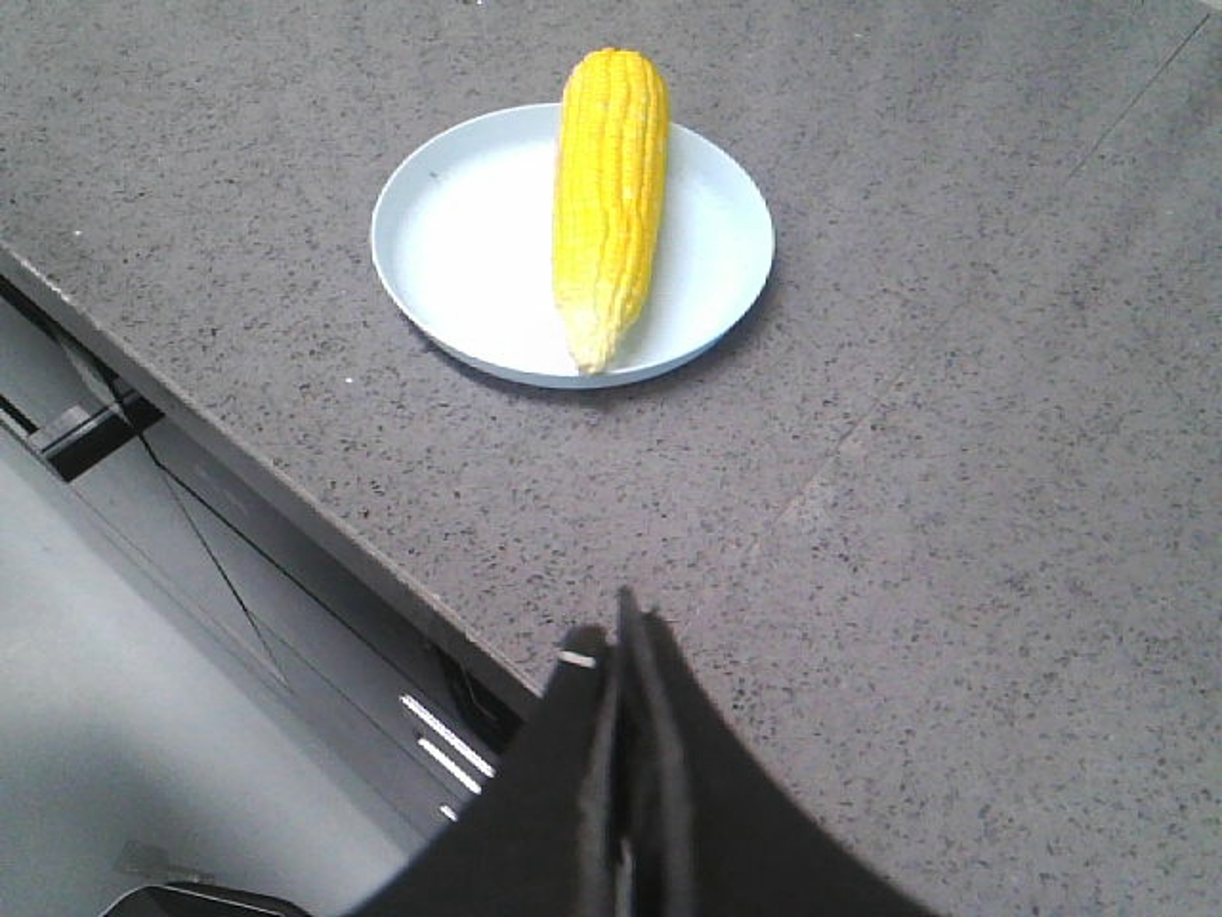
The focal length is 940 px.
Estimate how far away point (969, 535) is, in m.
0.364
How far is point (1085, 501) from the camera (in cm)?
37.6
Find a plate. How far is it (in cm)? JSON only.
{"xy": [461, 237], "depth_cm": 44.2}
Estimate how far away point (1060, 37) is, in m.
0.583
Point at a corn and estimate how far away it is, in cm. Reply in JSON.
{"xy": [613, 109], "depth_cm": 42.1}
